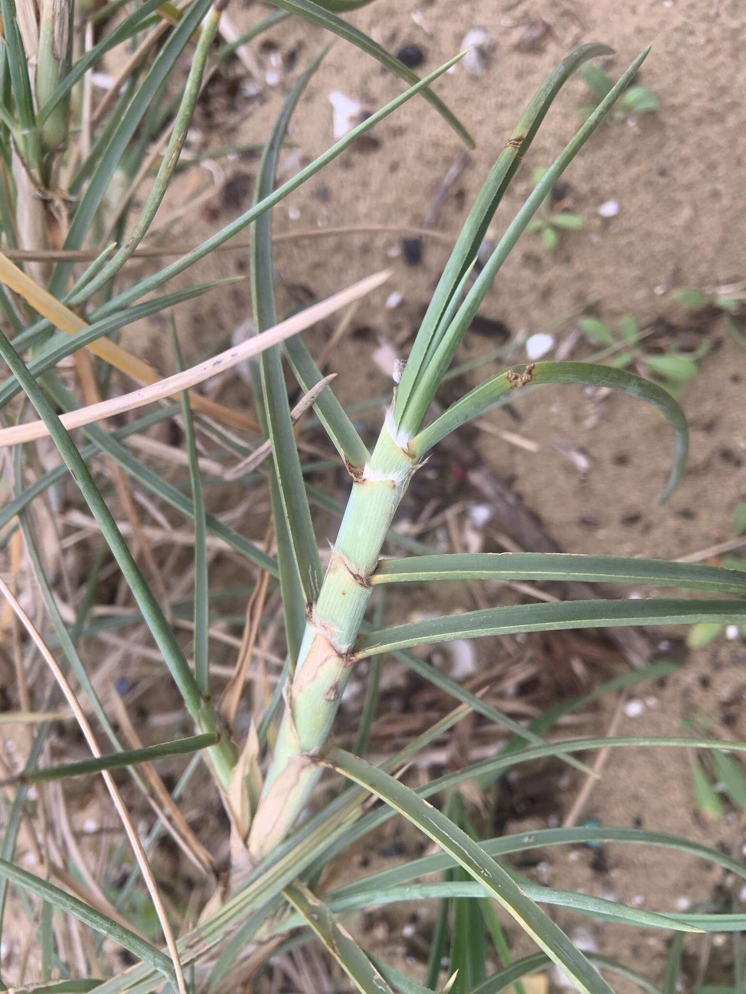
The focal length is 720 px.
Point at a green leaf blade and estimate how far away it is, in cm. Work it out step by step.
Position in the image: (564, 376)
Opposite edges: (423, 429), (679, 407)
Size in pixels = √((679 − 423)² + (429 − 407)²) = 257 px
Actual size ≈ 3.6 cm
Depth = focal length × actual size ÷ size in pixels = 720 × 3.6 ÷ 257 = 10.1 cm
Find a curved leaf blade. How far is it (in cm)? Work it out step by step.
Position in the image: (275, 366)
Opposite edges: (298, 608), (314, 59)
Size in pixels = √((314 − 298)² + (608 − 59)²) = 549 px
Actual size ≈ 9.3 cm
Depth = focal length × actual size ÷ size in pixels = 720 × 9.3 ÷ 549 = 12.2 cm
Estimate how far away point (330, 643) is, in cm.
11.9
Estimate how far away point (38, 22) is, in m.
0.14
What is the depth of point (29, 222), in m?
0.16
